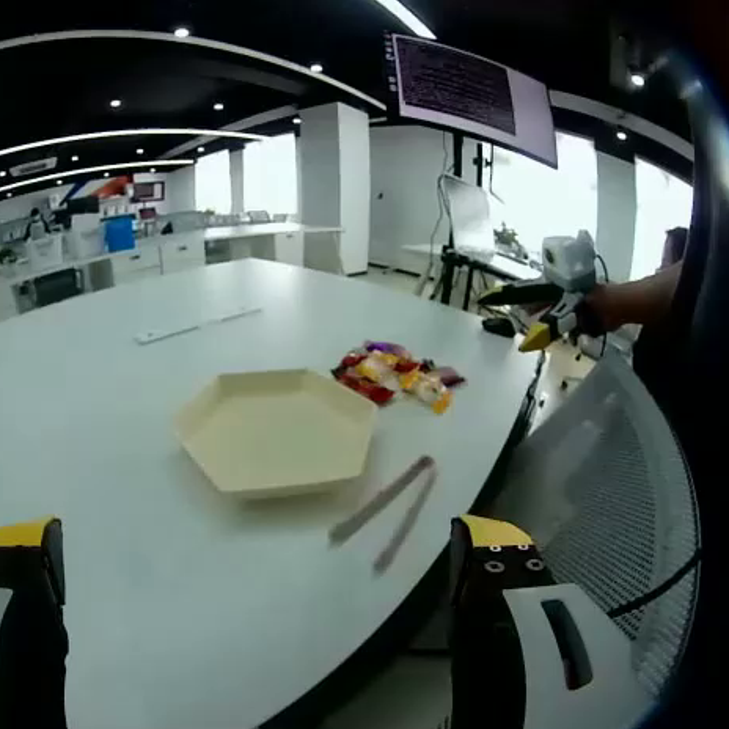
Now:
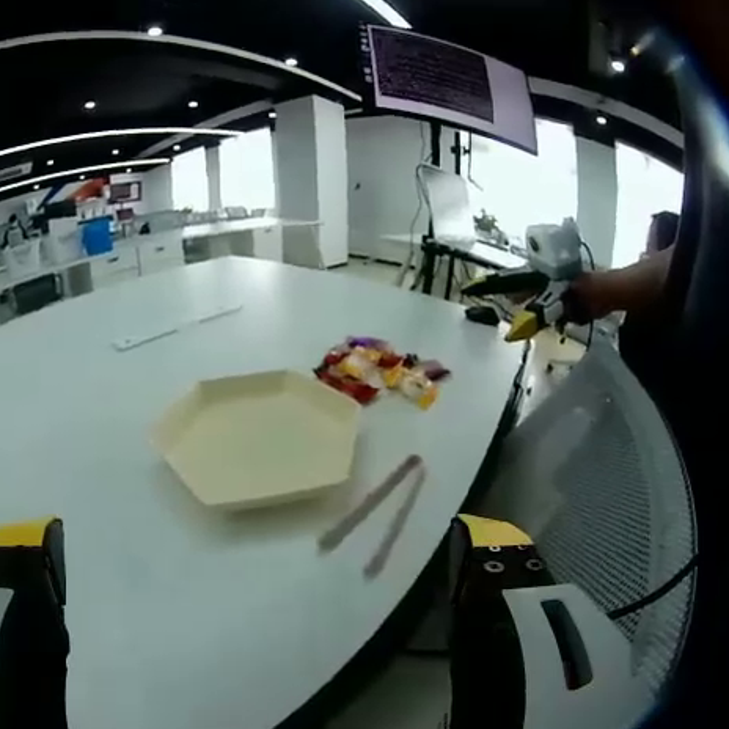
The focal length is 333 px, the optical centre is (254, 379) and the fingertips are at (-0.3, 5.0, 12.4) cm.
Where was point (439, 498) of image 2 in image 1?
[448, 499]
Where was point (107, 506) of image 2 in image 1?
[122, 494]
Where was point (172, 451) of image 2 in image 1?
[189, 440]
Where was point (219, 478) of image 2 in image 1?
[235, 467]
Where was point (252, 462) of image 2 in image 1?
[268, 455]
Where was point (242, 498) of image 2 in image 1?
[258, 487]
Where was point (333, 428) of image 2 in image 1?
[349, 427]
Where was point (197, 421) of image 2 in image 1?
[215, 414]
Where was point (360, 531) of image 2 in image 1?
[370, 526]
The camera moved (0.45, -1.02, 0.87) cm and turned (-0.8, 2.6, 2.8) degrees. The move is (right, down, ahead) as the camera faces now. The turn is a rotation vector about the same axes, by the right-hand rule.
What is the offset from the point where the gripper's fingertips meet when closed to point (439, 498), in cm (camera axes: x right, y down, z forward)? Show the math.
Match in image 1: (448, 499)
Lens distortion: large, but it has little effect on this depth
With the camera's turn undone = (448, 499) rotated by (0.8, -2.6, -2.8) degrees = (433, 482)
Parallax in y = 482 - 498 = -16 px
Pixels from centre = 482 - 379 = 103 px
Depth = (focal length × move down - pixels from centre × move ahead) / parallax = (333 × (-1.02) - 103 × 0.87) / (-16) = (-339.66 - 89.61) / (-16) = -429.27 / (-16) = 26.8 cm
Right of the camera ≈ 17.6 cm
Down from the camera ≈ 11.4 cm
From the fingertips = (right, down, depth) - fingertips = (17.6, 11.4, 26.8) - (-0.3, 5.0, 12.4) = (17.9, 6.4, 14.4) cm
Between the fingers? no
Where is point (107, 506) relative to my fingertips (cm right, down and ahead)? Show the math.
Match in image 1: (122, 494)
Lens distortion: too large to triangulate
Estimated depth ≈ 27.9 cm
Right of the camera ≈ -14.1 cm
Down from the camera ≈ 12.1 cm
From the fingertips = (right, down, depth) - fingertips = (-14.1, 12.1, 27.9) - (-0.3, 5.0, 12.4) = (-13.8, 7.1, 15.5) cm
Between the fingers? no
